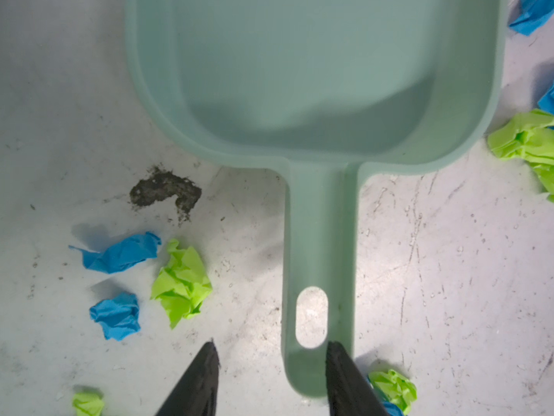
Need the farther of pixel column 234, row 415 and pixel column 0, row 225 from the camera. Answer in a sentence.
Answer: Pixel column 234, row 415 is further away.
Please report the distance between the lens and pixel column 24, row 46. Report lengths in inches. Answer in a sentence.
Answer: Its depth is about 4.2 inches.
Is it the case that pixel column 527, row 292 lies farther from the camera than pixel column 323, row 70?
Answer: yes
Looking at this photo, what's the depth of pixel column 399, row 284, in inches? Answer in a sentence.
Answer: The camera is 5.8 inches from pixel column 399, row 284.
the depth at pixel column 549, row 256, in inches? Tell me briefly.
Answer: Maybe 6.1 inches.
